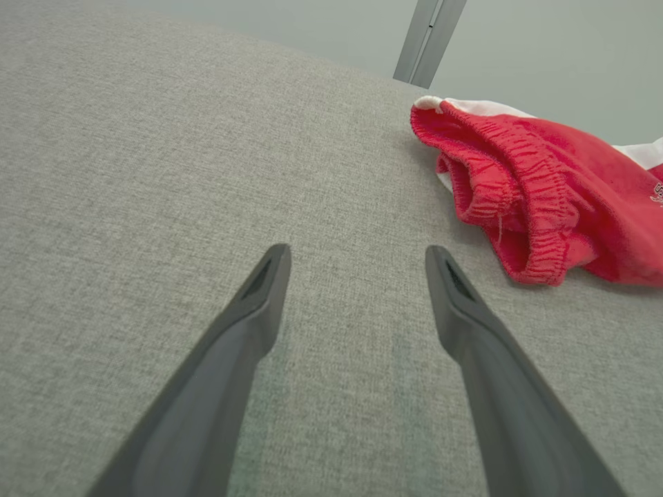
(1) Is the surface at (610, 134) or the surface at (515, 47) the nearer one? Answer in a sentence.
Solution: Between the surface at (610, 134) and the surface at (515, 47), the one that comes first in depth is the surface at (515, 47).
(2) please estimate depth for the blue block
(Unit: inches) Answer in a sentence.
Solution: I can't answer that: there isn't a blue block in the photo.
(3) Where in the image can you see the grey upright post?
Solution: (427, 38)
